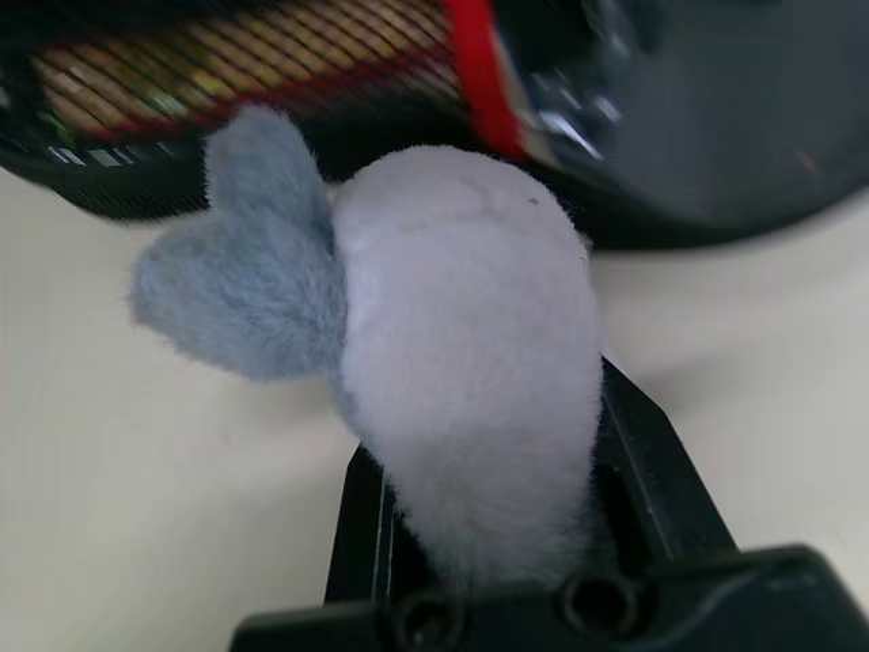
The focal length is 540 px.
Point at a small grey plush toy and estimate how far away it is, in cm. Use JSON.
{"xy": [432, 292], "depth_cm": 6.0}
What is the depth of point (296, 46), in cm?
12.8
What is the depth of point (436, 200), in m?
0.065
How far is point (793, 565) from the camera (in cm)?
5.3
